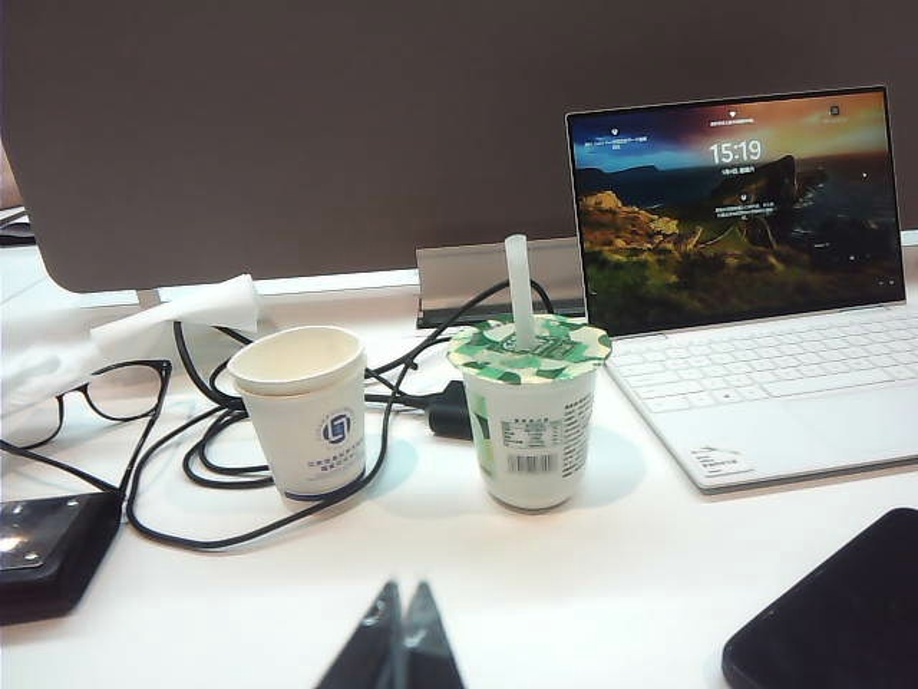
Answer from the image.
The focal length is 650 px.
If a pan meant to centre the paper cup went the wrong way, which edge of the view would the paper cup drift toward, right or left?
Left
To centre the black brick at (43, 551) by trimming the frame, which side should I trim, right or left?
Right
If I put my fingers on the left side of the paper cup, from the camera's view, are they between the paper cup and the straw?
No
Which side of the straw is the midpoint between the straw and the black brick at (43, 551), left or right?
Left
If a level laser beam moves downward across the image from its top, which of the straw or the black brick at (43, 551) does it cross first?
The straw
